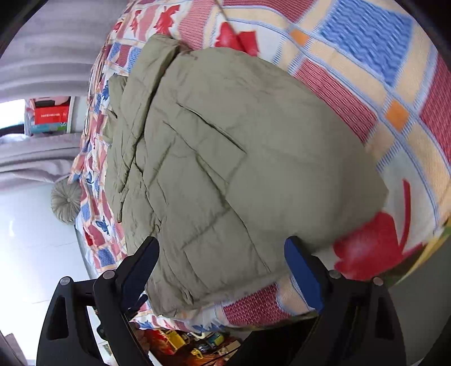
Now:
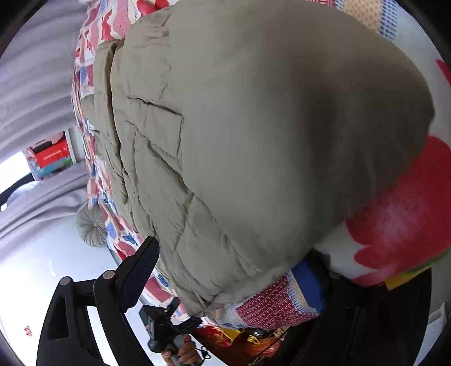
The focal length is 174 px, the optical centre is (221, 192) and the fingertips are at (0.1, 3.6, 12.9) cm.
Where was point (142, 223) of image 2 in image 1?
[142, 217]
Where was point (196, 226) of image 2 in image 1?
[224, 234]
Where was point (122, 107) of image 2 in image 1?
[165, 109]
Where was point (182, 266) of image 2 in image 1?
[186, 264]
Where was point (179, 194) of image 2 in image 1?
[216, 206]
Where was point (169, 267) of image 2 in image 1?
[167, 264]
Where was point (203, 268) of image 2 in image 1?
[216, 268]
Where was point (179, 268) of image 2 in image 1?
[183, 266]
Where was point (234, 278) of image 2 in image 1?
[245, 276]
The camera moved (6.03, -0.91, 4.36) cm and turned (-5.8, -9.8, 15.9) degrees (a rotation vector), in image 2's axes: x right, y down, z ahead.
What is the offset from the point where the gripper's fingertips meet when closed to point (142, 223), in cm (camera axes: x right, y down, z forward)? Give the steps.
In image 1: (142, 217)
Lens distortion: small
Corrected for the turn = (142, 217) rotated by (5.8, 9.8, -15.9) degrees = (183, 214)
Parallax in x = 183 - 142 = 41 px
Pixels from centre = 183 - 221 = -38 px
Depth = (focal length · move right - pixels from centre · move ahead) / parallax = (174 · 6.03 - (-38) · 4.36) / 41 = (1049.22 - (-165.68)) / 41 = 1214.9 / 41 = 29.6 cm
Right of the camera ≈ -14.5 cm
Down from the camera ≈ 5.7 cm
From the fingertips = (right, down, depth) - fingertips = (-14.5, 5.7, 29.6) - (0.1, 3.6, 12.9) = (-14.6, 2.1, 16.7) cm
Between the fingers? no
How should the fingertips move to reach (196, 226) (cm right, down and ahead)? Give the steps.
In image 1: (224, 234)
Lens distortion: small
Corrected for the turn = (224, 234) rotated by (5.8, 9.8, -15.9) degrees = (263, 210)
Parallax in x = 263 - 196 = 67 px
Pixels from centre = 263 - 221 = 42 px
Depth = (focal length · move right - pixels from centre · move ahead) / parallax = (174 · 6.03 - 42 · 4.36) / 67 = (1049.22 - 183.12) / 67 = 866.1 / 67 = 12.9 cm
Right of the camera = (x - centre x) · depth / focal length = (196 - 221) · 12.9 / 174 = -1.9 cm
Down from the camera = (y - centre y) · depth / focal length = (226 - 192) · 12.9 / 174 = 2.5 cm
From the fingertips = (right, down, depth) - fingertips = (-1.9, 2.5, 12.9) - (0.1, 3.6, 12.9) = (-2.0, -1.1, 0.0) cm
Between the fingers? maybe
